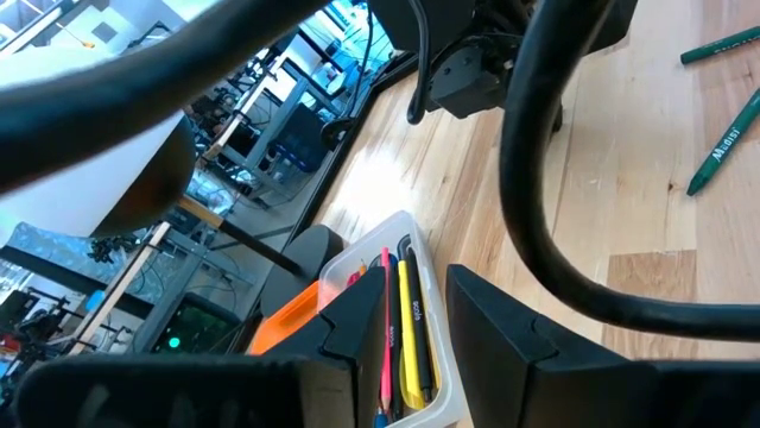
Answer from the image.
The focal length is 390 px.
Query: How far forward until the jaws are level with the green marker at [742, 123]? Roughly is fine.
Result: approx. 0.15 m
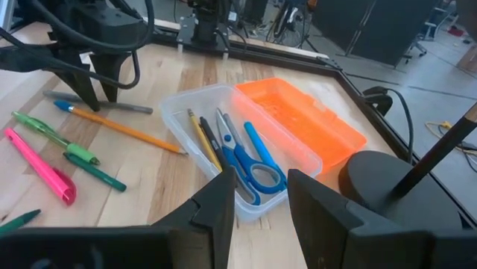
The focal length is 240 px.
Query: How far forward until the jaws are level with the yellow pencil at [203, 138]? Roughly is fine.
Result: approx. 0.22 m
